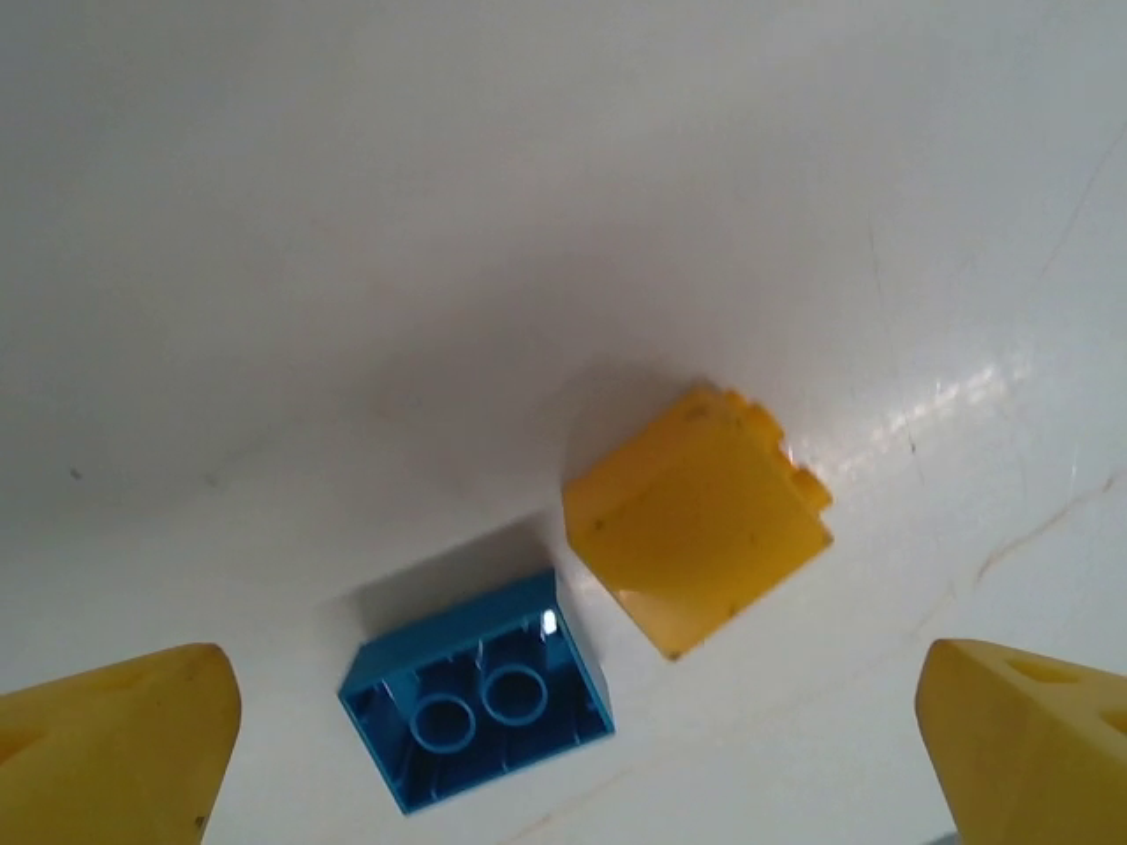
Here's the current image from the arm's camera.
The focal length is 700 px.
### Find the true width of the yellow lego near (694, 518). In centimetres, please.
about 4.0 centimetres

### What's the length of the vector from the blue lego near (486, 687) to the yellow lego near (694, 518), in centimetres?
about 5.5 centimetres

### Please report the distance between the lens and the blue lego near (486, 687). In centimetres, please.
about 13.9 centimetres

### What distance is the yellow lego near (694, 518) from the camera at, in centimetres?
about 12.4 centimetres

